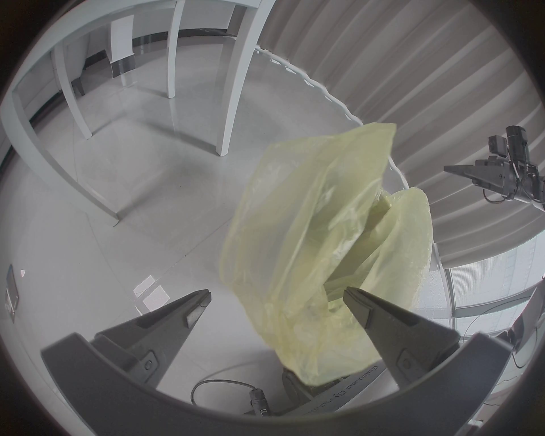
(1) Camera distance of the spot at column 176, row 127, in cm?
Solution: Approximately 36.9 centimetres.
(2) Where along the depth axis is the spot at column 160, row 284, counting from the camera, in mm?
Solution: Approximately 245 millimetres.
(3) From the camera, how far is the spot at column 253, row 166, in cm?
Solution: Approximately 42.7 centimetres.
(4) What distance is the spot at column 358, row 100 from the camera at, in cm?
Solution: Approximately 80.8 centimetres.
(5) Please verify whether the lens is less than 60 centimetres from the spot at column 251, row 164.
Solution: Yes.
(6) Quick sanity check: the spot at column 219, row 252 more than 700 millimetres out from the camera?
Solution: No.
